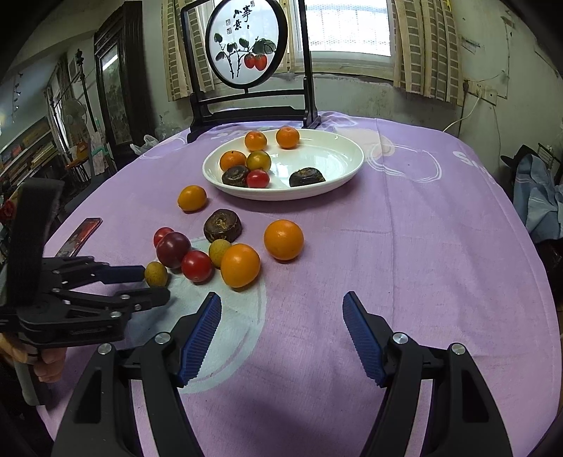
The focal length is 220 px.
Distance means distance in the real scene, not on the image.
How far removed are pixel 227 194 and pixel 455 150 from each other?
519mm

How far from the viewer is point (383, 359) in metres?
0.065

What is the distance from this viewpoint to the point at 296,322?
0.165 metres

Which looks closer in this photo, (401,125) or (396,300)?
(396,300)

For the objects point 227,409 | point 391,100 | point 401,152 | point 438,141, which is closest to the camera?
point 227,409

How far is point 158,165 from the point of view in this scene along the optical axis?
0.437 metres

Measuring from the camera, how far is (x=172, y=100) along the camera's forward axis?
3.253 ft

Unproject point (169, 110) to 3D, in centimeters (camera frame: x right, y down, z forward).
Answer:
(-84.0, -96.5, 124.5)

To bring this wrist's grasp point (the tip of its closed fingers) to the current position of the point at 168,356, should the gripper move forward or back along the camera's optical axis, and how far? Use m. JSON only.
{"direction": "back", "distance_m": 0.069}

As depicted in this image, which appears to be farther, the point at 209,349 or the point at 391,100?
the point at 391,100

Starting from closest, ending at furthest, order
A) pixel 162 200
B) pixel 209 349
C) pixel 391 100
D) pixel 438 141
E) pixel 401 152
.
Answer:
pixel 209 349, pixel 162 200, pixel 401 152, pixel 438 141, pixel 391 100

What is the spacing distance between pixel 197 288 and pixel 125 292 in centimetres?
7.4

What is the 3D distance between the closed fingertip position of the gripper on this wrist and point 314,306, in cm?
5.4

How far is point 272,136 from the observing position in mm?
416

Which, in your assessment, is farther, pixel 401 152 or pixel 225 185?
pixel 401 152

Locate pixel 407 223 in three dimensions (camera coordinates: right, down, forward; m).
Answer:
(0.149, -0.020, 0.229)

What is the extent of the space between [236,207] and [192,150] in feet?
0.995

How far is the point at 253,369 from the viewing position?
139 mm

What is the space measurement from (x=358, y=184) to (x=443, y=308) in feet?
0.681

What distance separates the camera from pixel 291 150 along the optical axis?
39.3 centimetres

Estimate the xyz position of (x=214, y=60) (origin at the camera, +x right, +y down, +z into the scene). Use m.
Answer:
(-0.201, -0.528, 0.454)

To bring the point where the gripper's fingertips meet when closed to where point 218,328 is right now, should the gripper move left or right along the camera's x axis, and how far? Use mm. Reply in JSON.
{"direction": "left", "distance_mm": 54}

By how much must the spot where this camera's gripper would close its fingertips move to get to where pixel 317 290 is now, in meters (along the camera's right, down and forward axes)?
(0.030, 0.008, 0.055)

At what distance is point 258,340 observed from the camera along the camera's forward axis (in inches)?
6.14

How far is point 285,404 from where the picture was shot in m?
0.118

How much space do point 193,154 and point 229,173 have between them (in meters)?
0.226
